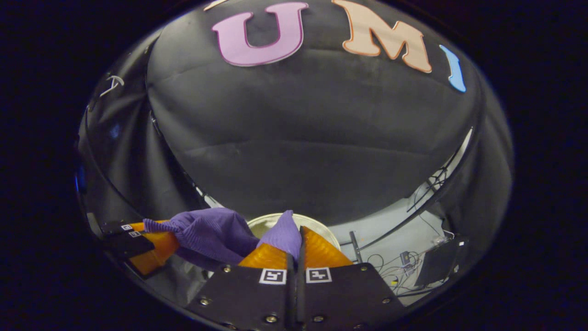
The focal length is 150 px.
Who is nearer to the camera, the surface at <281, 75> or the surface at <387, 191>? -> the surface at <281, 75>
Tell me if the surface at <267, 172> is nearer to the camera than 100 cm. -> yep
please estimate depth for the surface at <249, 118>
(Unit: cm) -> roughly 41.8 cm
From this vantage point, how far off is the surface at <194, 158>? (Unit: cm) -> roughly 50.0 cm
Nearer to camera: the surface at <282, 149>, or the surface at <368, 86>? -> the surface at <368, 86>
